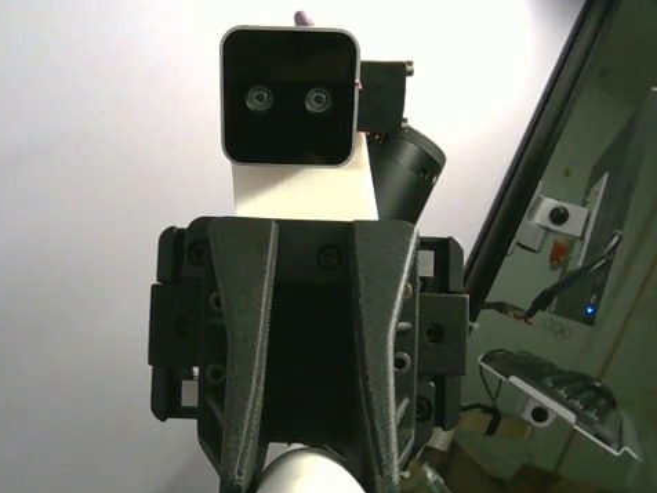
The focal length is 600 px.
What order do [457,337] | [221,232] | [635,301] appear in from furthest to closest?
[635,301] > [457,337] > [221,232]

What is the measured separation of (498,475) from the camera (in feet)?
9.957

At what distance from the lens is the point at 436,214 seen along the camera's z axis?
0.734m

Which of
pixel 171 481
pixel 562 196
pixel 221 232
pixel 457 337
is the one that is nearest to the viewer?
pixel 221 232

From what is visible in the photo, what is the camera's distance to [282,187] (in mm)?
191

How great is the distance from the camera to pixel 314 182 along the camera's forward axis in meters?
0.192

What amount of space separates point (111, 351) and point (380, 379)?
0.589m

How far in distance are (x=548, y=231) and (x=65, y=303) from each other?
22.58 inches

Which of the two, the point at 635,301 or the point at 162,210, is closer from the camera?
the point at 162,210

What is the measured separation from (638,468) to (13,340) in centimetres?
347.9

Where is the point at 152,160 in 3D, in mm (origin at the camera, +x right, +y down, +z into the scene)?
(-188, -91, 634)

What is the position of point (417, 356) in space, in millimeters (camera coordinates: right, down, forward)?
(29, 36, 195)

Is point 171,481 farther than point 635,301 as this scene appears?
No

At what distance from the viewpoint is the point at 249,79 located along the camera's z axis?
0.595 feet

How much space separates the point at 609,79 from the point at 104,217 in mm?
2739

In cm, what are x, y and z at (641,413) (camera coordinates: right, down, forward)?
(164.2, 88.0, 317.9)

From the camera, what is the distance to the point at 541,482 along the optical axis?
3104 mm

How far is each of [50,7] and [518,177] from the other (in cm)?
54.8

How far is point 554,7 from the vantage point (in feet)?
2.411

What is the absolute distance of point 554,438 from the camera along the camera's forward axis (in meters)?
3.065

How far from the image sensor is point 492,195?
75.2cm

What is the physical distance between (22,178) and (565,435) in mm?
3088
